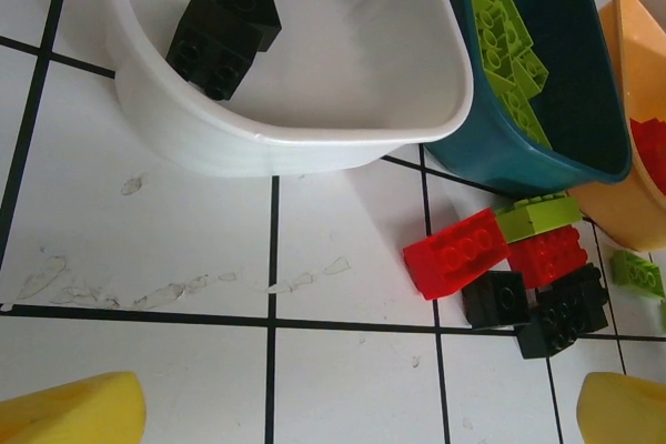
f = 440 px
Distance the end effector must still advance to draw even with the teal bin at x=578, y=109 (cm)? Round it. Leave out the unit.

28

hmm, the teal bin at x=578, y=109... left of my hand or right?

right

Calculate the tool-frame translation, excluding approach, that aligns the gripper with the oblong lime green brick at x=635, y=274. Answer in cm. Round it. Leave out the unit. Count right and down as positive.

(24, 13)

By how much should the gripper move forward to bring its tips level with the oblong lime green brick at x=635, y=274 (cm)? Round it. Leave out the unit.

25

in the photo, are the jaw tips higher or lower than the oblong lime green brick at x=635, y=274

lower

